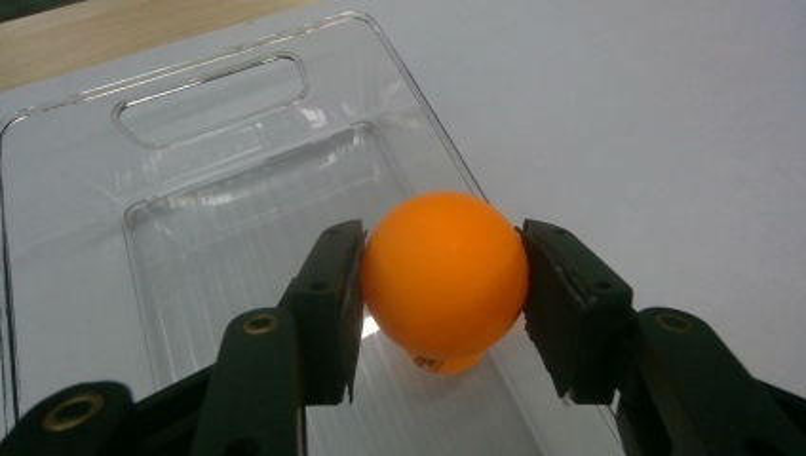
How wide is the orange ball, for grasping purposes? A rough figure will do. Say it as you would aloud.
Thirty-six millimetres.
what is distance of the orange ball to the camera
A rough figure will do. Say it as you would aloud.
Eighty-four millimetres.
